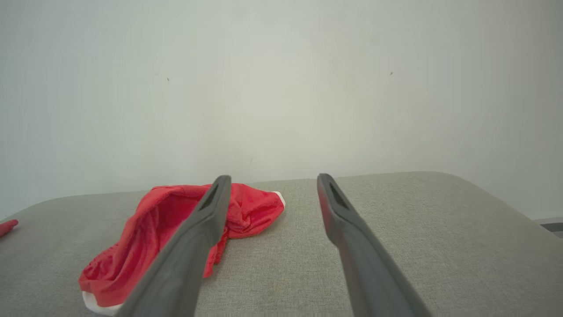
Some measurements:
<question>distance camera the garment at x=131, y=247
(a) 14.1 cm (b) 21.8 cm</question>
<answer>b</answer>
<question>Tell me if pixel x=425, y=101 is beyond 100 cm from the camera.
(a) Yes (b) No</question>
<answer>b</answer>
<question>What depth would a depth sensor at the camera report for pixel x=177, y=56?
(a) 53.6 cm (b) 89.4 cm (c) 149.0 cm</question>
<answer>a</answer>
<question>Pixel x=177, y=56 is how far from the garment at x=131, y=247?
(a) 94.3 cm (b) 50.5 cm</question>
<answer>b</answer>
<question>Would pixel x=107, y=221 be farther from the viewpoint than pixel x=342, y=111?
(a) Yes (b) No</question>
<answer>b</answer>
